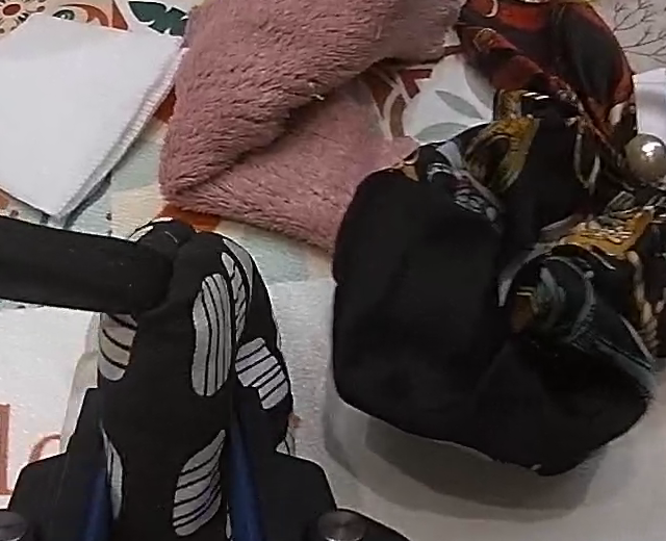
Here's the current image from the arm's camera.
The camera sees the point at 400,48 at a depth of 211 mm.
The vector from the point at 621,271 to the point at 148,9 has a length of 201 mm.
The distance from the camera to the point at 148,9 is 238 mm.
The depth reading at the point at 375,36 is 180 mm.
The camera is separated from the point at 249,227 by 188 mm.
